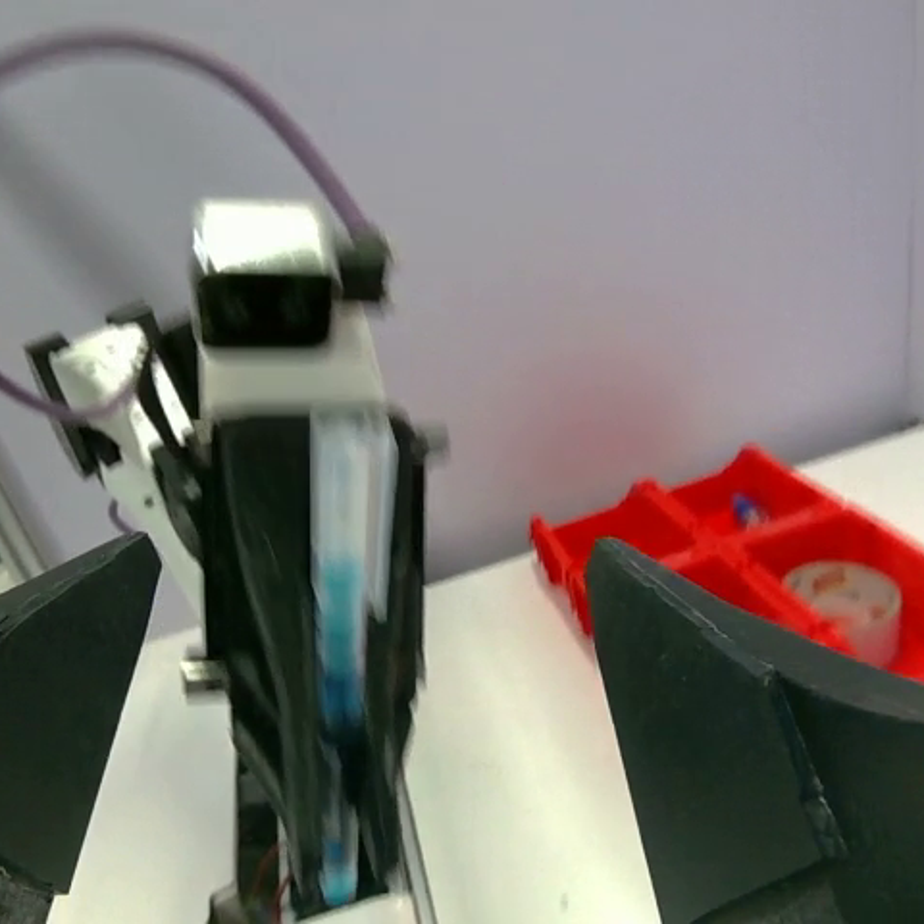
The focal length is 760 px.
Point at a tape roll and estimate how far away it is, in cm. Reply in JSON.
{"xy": [851, 595], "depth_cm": 61.8}
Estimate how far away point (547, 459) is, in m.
0.85
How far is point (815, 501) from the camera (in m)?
0.67
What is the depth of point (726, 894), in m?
0.09
